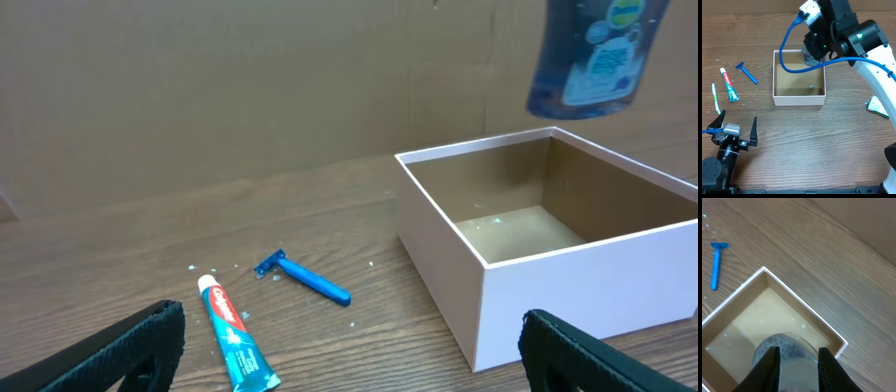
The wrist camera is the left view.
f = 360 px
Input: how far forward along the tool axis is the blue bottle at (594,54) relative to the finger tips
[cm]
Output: About 20cm, forward only.
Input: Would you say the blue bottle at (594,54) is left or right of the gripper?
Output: I'd say right.
